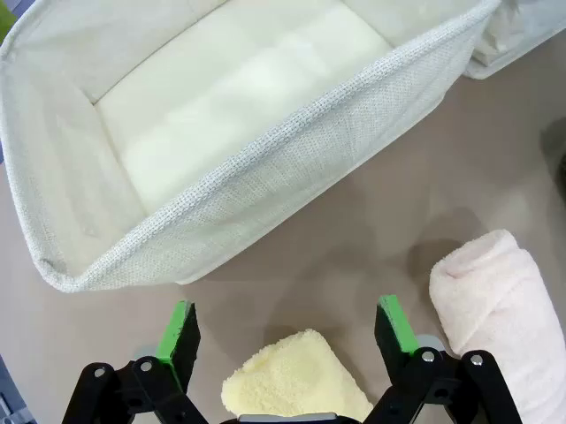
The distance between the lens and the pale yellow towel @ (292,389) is 17 centimeters.
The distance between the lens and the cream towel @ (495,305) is 16 centimeters.
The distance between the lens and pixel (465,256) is 19 centimeters.
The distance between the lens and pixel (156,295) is 25 centimeters.
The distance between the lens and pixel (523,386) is 15 centimeters.
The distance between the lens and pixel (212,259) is 21 centimeters.
